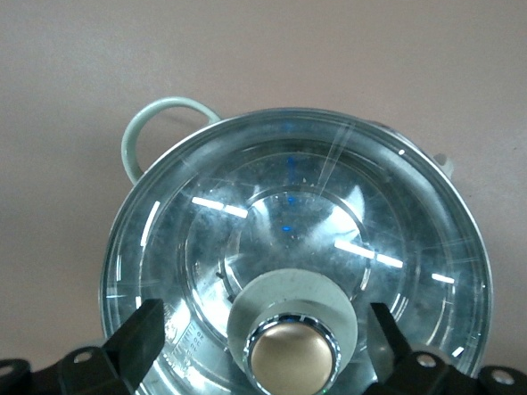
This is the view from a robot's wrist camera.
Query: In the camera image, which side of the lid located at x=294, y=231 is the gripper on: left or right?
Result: left
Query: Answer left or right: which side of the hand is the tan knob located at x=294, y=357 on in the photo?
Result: right
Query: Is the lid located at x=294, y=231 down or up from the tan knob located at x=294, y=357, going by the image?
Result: up
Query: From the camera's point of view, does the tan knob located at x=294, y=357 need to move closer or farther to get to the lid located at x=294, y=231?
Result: farther
